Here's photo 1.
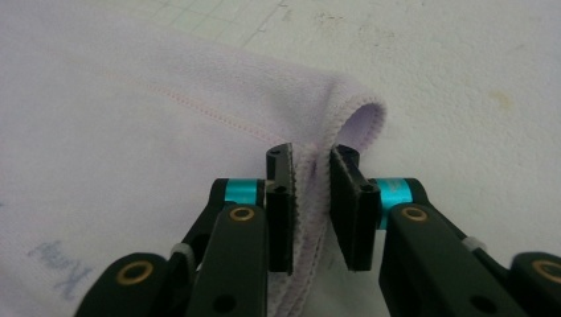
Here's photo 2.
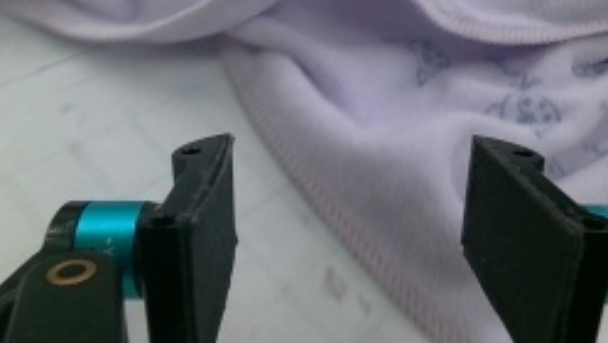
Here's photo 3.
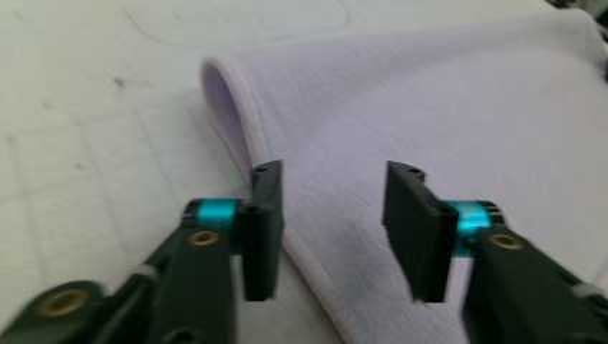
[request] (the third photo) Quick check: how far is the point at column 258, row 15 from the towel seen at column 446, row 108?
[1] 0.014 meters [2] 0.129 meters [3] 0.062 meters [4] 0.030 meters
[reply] [2]
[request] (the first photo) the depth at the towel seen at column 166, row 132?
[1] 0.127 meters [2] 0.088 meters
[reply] [1]
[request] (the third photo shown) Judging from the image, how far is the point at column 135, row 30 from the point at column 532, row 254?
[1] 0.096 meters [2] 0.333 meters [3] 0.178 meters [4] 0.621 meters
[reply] [3]
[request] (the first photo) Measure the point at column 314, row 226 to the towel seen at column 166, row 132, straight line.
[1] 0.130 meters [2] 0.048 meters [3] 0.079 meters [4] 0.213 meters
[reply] [3]
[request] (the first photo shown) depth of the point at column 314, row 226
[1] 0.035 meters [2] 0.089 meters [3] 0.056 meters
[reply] [2]
